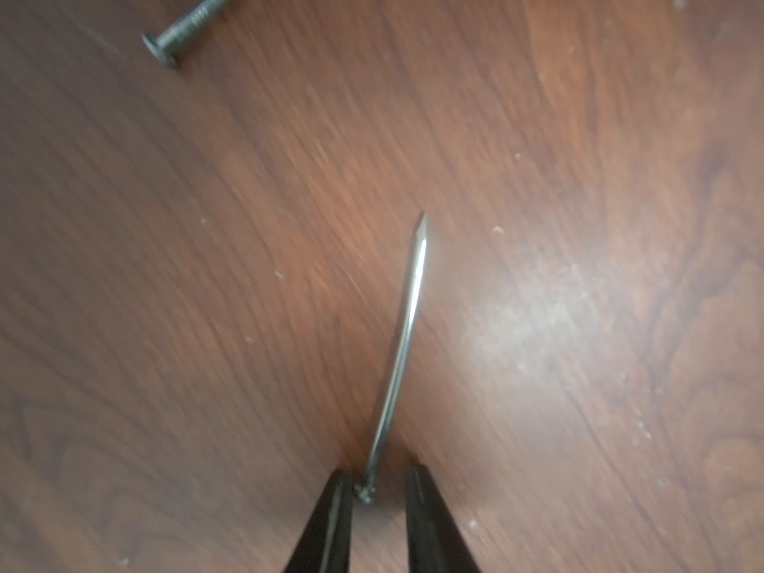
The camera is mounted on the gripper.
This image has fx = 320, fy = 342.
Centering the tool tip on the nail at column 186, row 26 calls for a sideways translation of 4.4 centimeters left.
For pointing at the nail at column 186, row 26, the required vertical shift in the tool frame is up.
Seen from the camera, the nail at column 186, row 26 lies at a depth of 7.1 centimeters.
